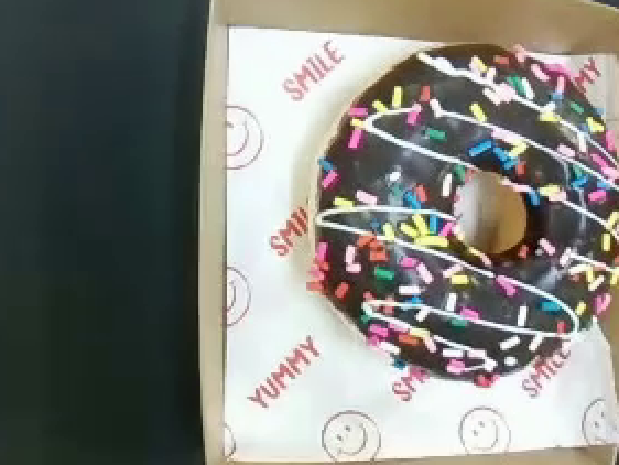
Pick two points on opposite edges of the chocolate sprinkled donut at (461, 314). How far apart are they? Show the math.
Real size ≈ 8.9 cm
Edge pixels: (441, 374), (502, 49)
Apparent size = √((502 - 441)² + (374 - 49)²) = 331 px
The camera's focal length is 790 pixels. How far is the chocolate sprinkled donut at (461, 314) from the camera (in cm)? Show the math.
Distance from the camera = focal length × real size / apparent size = 790 × 8.9 / 331 = 21.2 cm
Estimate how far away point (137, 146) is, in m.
0.22
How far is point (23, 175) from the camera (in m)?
0.22
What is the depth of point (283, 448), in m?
0.23
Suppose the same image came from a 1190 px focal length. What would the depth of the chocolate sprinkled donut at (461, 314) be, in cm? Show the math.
Distance from the camera = focal length × real size / apparent size = 1190 × 8.9 / 331 = 32.0 cm
